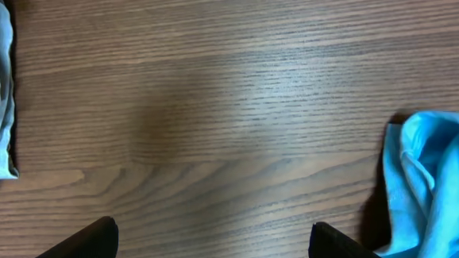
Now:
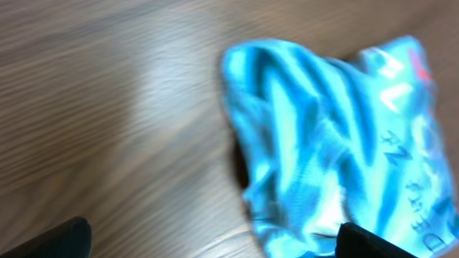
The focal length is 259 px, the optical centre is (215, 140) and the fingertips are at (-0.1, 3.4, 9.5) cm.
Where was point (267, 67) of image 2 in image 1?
[454, 144]
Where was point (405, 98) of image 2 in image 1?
out of view
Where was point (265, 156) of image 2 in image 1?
[416, 230]
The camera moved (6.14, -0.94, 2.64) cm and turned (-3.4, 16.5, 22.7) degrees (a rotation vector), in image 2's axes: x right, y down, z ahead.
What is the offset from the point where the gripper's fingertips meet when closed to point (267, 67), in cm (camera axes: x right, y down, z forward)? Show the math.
Match in image 1: (454, 144)
Lens distortion: small
Corrected for the turn = (454, 144) rotated by (3.4, -16.5, -22.7) degrees = (329, 66)
Shift in x = 329 - 267 = 62 px
Pixels from centre = 329 - 215 = 114 px
Depth = (focal length * move right - pixels from centre * move ahead) / shift = (259 * 6.14 - 114 * 2.64) / 62 = (1590.26 - 300.96) / 62 = 1289.3 / 62 = 20.8 cm
Right of the camera = (x - centre x) * depth / focal length = (267 - 215) * 20.8 / 259 = 4.2 cm
Down from the camera = (y - centre y) * depth / focal length = (67 - 140) * 20.8 / 259 = -5.9 cm
Offset = (right, down, depth) - fingertips = (4.2, -5.9, 20.8) - (-0.1, 3.4, 9.5) = (4.3, -9.3, 11.3) cm
Between the fingers? no
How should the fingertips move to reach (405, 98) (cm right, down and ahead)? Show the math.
Match in image 1: out of view, so can't triangulate
Depth by eye ≈ 23.0 cm
Right of the camera ≈ 17.1 cm
Down from the camera ≈ -3.8 cm
Offset = (right, down, depth) - fingertips = (17.1, -3.8, 23.0) - (-0.1, 3.4, 9.5) = (17.2, -7.2, 13.5) cm
Between the fingers? no
